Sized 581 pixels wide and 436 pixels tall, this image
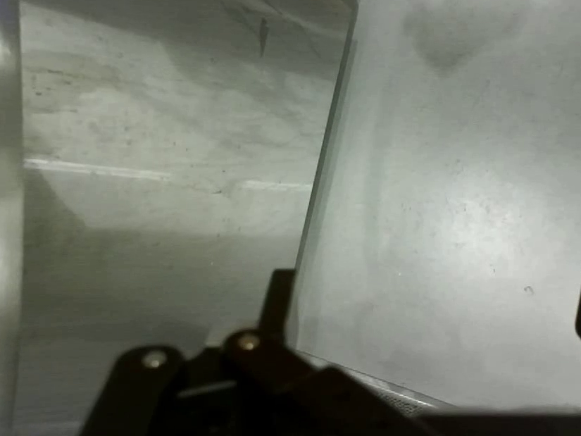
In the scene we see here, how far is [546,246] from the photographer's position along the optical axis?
2.830ft

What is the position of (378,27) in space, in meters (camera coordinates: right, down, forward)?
(0.153, -0.331, 0.895)

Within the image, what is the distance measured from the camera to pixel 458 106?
2.857 ft

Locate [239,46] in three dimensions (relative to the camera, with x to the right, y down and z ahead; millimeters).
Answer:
(-51, -177, 545)

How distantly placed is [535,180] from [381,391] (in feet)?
1.648

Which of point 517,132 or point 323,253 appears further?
point 323,253

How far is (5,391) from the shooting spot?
0.840 ft

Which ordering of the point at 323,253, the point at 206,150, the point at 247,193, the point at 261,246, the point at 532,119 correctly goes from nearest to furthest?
the point at 206,150
the point at 247,193
the point at 261,246
the point at 532,119
the point at 323,253

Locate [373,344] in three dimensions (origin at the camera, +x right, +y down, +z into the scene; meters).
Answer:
(0.164, 0.251, 1.004)

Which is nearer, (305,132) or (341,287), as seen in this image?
(305,132)

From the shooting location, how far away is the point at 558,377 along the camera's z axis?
2.945 ft

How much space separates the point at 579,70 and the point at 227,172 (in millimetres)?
602

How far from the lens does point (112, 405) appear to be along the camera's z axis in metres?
0.099

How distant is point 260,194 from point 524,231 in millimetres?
483

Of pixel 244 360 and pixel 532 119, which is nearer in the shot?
pixel 244 360

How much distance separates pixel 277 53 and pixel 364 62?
1.092 feet

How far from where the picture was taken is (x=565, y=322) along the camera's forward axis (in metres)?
0.875

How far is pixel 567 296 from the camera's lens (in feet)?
2.837

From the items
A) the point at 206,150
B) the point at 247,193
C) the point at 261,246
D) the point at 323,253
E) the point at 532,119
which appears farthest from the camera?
the point at 323,253

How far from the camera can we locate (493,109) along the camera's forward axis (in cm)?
85.2

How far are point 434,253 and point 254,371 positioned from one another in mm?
869

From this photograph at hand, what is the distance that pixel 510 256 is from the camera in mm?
886
